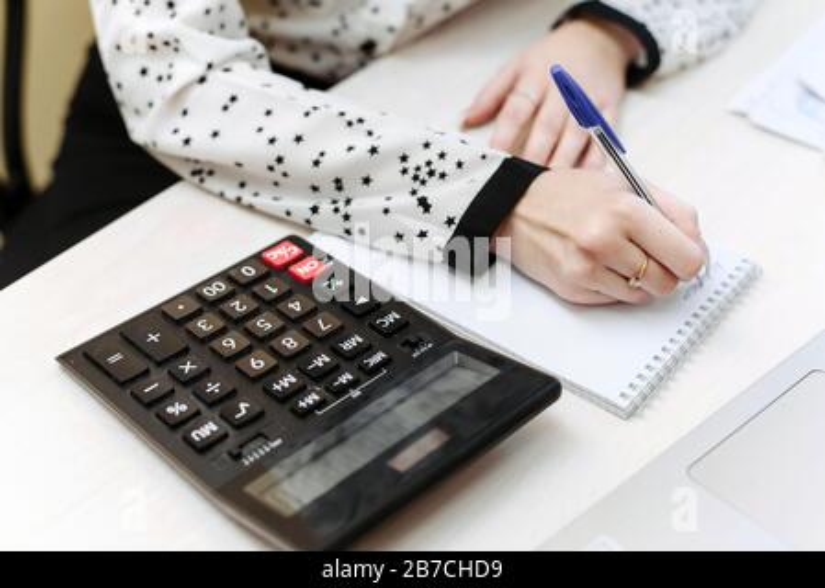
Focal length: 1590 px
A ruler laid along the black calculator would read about 203 mm.
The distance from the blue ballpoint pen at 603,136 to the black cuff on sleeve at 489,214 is 64 mm.
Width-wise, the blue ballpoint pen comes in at 9 mm.
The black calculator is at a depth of 657 mm.
